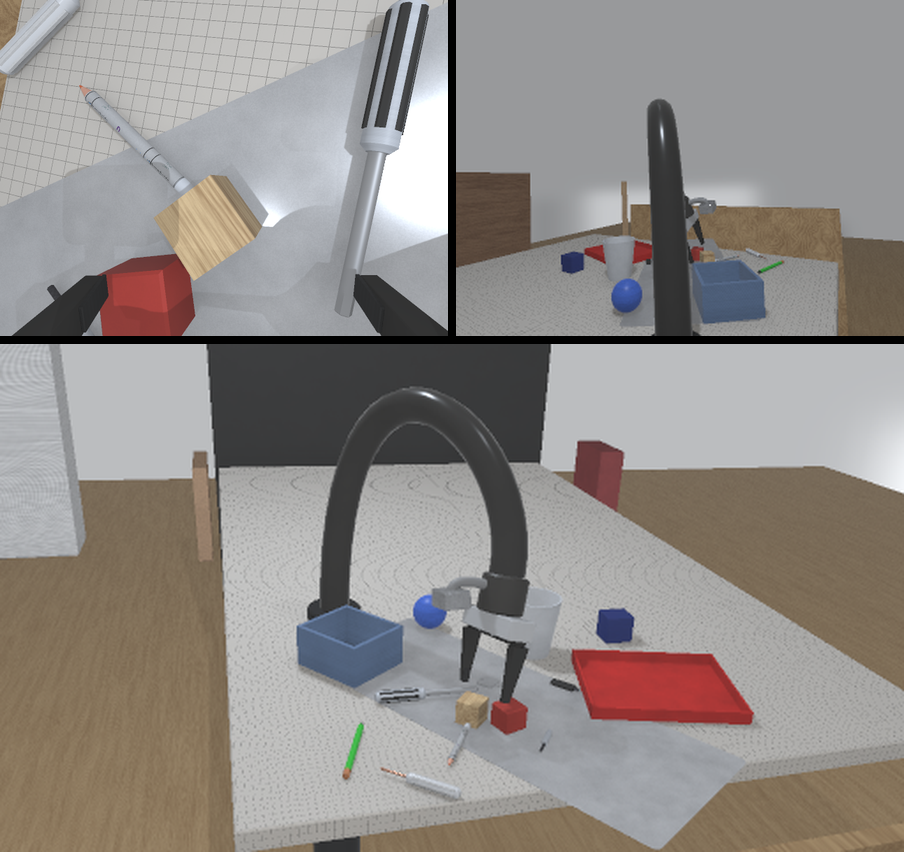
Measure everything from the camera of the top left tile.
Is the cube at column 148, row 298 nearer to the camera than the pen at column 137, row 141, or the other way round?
The cube
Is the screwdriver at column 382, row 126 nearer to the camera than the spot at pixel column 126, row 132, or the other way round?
The screwdriver at column 382, row 126
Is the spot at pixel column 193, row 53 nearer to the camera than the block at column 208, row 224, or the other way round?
The block at column 208, row 224
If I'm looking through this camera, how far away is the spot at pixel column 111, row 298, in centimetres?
12.8 cm
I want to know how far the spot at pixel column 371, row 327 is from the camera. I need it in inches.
5.3 in
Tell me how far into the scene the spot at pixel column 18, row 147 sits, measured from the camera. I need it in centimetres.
18.5 cm
